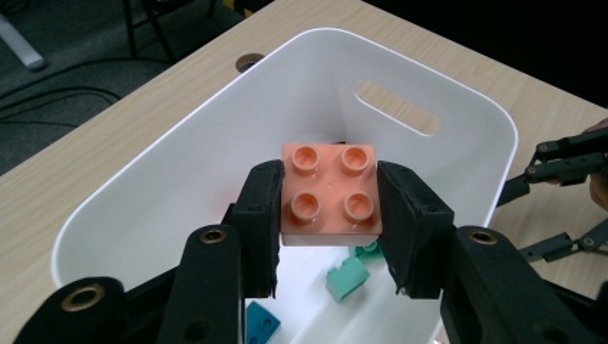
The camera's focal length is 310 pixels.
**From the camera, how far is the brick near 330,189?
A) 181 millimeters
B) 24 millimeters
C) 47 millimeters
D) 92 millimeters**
D

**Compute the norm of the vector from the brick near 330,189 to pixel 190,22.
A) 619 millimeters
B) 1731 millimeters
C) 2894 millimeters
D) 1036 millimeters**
B

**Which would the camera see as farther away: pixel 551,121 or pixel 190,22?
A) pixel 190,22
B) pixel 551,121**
A

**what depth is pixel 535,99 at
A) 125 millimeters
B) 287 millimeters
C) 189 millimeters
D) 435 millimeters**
D

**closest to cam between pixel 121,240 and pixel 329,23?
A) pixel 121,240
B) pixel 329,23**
A

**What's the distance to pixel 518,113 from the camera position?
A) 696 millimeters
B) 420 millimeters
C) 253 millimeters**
B

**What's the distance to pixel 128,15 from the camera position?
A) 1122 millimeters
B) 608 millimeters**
A

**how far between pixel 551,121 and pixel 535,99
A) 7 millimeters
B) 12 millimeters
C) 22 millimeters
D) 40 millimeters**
D

